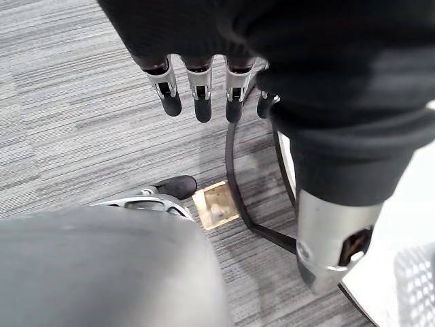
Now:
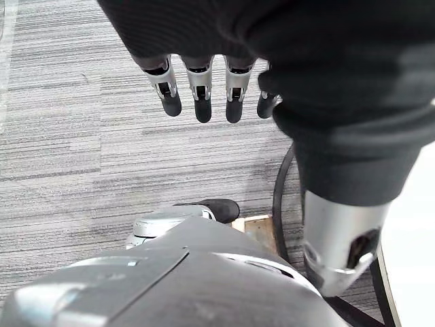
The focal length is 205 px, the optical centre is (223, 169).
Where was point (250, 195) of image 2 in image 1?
[204, 166]
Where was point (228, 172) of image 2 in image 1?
[178, 149]
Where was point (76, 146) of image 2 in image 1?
[5, 156]
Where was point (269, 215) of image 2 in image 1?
[225, 181]
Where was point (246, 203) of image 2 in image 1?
[202, 175]
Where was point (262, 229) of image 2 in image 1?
[221, 195]
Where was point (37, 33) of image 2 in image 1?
out of view
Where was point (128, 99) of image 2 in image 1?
[50, 93]
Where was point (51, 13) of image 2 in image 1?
out of view
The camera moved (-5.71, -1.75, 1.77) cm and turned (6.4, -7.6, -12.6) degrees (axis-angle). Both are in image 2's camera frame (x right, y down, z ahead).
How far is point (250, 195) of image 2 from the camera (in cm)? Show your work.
Same point in image 1: (204, 166)
Lens distortion: small
Corrected for the turn = (204, 166) rotated by (-6.4, 7.6, 12.6) degrees = (230, 188)
Disparity in x = 230 − 250 = -20 px
Pixels from centre = 230 − 223 = 7 px
Depth = (focal length × move right − pixels from centre × move ahead) ÷ disparity = (205 × (-5.71) − 7 × 1.77) ÷ (-20) = (-1170.55 − 12.39) ÷ (-20) = -1182.94 ÷ (-20) = 59.1 cm
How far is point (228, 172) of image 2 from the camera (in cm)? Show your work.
Same point in image 1: (178, 149)
Lens distortion: small
Corrected for the turn = (178, 149) rotated by (-6.4, 7.6, 12.6) degrees = (209, 166)
Disparity in x = 209 − 228 = -19 px
Pixels from centre = 209 − 223 = -14 px
Depth = (focal length × move right − pixels from centre × move ahead) ÷ disparity = (205 × (-5.71) − (-14) × 1.77) ÷ (-19) = (-1170.55 − (-24.78)) ÷ (-19) = -1145.77 ÷ (-19) = 60.3 cm
